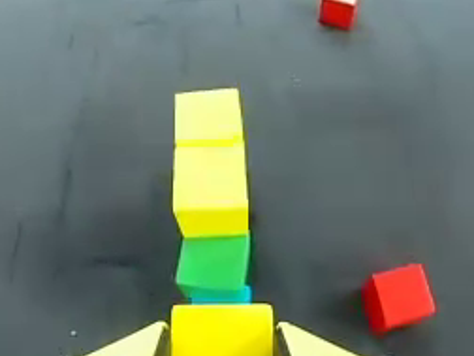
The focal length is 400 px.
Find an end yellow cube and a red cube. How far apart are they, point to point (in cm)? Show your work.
End yellow cube: at (205, 113), depth ≈ 18.1 cm
Red cube: at (397, 296), depth ≈ 18.9 cm
Gap in the image plane ≈ 13.7 cm
Depth gap = 18.9 − 18.1 = 0.8 cm
Straight-line distance = √(gap in the image plane² + depth gap²) = √(13.7² + 0.8²) = 13.7 cm
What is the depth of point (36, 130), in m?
0.303
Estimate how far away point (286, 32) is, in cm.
33.7
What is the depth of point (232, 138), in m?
0.173
